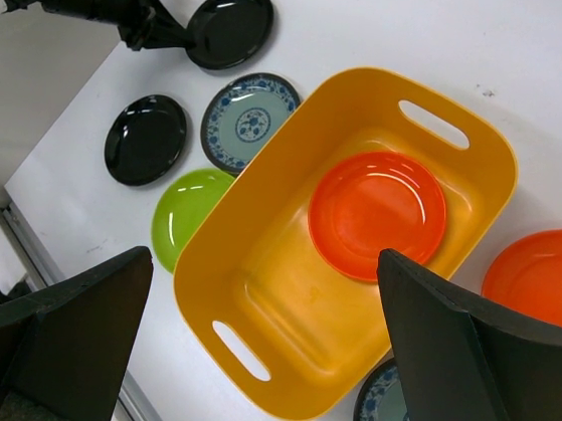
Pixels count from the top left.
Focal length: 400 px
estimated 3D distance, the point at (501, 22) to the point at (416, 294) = 49.1 cm.
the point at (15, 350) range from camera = 7.3 cm.
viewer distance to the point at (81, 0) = 49.1 cm.
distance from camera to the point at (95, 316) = 10.4 cm.
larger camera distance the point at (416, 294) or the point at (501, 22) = The point at (501, 22).
